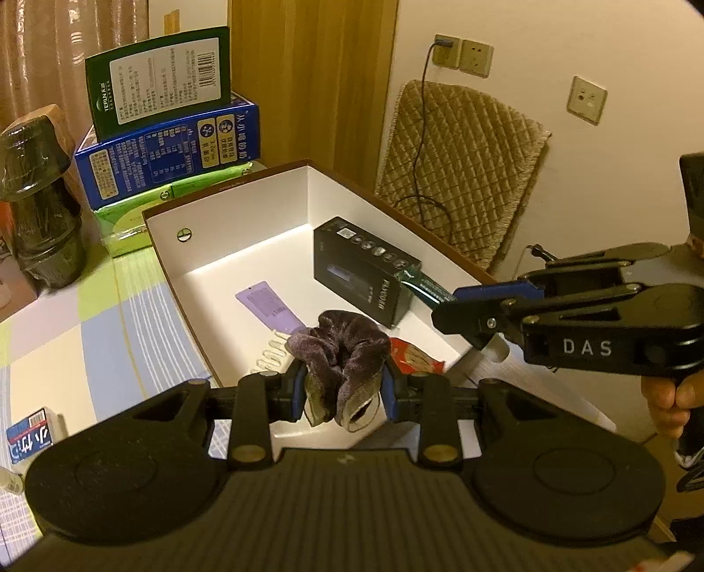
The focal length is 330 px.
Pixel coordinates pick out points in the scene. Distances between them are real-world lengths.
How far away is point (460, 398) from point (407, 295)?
27.5 centimetres

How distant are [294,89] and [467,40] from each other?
0.46 m

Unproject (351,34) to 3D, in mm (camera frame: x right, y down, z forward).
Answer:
(16, -630, 670)

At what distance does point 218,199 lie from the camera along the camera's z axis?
39.2 cm

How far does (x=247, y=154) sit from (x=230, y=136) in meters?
0.04

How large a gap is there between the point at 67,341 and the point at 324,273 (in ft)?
1.22

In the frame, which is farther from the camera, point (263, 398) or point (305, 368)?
point (305, 368)

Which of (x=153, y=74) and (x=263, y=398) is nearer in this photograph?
(x=263, y=398)

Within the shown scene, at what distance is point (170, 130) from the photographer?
1.221 ft

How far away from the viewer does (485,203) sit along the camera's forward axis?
741mm

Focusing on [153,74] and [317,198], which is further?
[317,198]

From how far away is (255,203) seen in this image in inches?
17.15

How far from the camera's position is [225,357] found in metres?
0.34

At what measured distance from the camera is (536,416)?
2.87 inches

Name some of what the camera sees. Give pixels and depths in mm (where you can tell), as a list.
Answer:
- blue-and-white pack [31, 434]
- open white-lined box [229, 247]: 448 mm
- black carton [365, 273]: 360 mm
- purple velvet scrunchie [341, 348]: 140 mm
- checked tablecloth [132, 317]: 363 mm
- red wrapper [414, 357]: 325 mm

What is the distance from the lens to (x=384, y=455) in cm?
6.0

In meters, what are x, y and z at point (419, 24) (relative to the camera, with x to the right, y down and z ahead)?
(0.204, -0.705, 0.686)

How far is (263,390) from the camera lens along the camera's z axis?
0.293ft
